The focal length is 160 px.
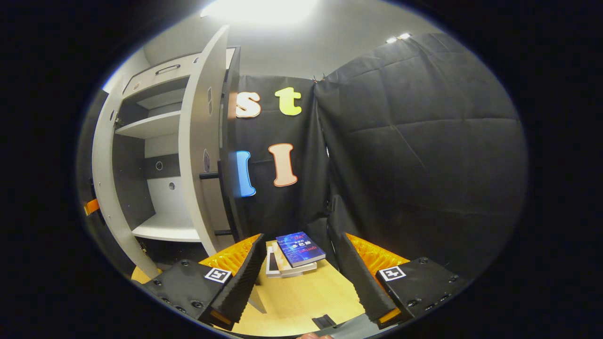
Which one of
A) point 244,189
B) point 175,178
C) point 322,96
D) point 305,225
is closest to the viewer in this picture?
point 175,178

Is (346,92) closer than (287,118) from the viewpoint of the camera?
Yes

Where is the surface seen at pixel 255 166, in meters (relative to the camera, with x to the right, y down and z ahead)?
(-0.307, -0.045, 0.925)

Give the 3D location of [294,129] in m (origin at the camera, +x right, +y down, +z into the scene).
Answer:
(-0.060, -0.345, 1.024)

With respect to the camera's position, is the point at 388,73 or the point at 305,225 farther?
the point at 305,225

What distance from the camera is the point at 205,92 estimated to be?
0.561 feet

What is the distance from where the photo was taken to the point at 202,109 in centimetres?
17.3

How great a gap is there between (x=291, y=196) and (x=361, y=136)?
0.643 m

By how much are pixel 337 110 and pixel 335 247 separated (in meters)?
1.116

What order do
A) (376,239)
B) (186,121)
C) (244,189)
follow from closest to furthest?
(186,121) → (376,239) → (244,189)

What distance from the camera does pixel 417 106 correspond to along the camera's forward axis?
39.7cm

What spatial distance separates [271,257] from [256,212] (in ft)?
1.245

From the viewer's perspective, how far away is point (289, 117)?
1004 mm

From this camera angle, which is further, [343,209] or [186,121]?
[343,209]

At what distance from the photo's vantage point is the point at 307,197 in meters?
1.084

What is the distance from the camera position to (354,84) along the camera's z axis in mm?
674

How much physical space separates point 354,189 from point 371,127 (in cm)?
41.4

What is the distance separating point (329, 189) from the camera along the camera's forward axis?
1067 millimetres

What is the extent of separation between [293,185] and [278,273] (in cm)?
66.2

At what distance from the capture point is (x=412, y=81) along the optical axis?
37.3 cm

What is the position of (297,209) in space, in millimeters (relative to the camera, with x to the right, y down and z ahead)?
(-38, 309, 1072)

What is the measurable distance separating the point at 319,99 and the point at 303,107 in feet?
0.472

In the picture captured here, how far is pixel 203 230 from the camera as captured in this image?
5.91 inches
